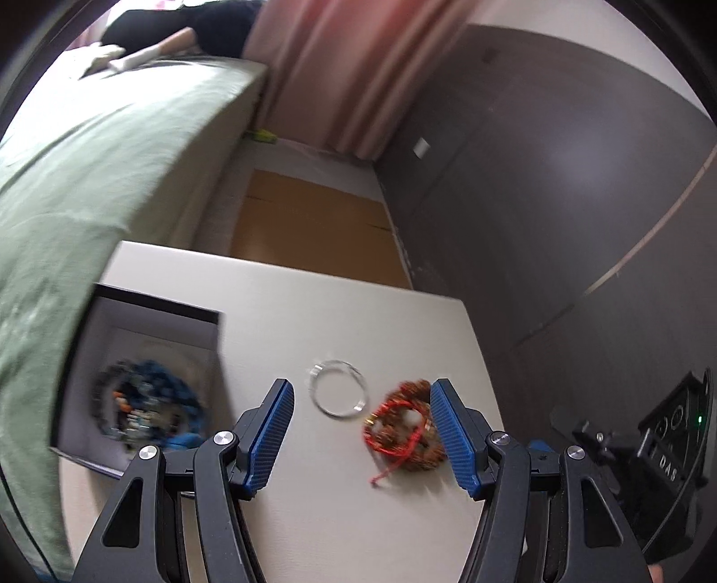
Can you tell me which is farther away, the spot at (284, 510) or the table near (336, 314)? The table near (336, 314)
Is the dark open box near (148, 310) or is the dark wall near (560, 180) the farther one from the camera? The dark wall
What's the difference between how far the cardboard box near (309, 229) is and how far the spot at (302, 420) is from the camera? 804 millimeters
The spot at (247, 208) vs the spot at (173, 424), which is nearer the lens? The spot at (173, 424)
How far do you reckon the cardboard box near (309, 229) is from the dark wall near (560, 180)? 868 millimeters
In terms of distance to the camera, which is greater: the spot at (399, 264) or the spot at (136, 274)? The spot at (399, 264)
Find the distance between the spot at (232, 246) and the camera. 810 millimeters
